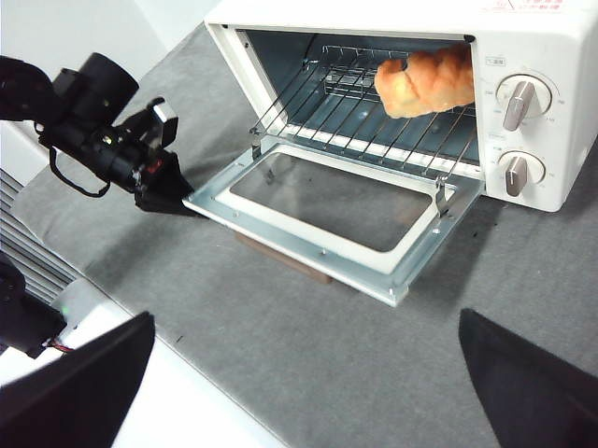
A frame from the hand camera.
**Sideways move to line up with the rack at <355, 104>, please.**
5.9 centimeters to the right.

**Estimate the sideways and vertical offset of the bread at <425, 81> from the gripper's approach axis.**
10.2 centimeters to the right; 5.4 centimeters up.

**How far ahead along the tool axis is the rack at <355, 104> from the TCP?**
42.1 centimeters.

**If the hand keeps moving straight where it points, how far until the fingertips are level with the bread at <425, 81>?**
27.8 centimeters.

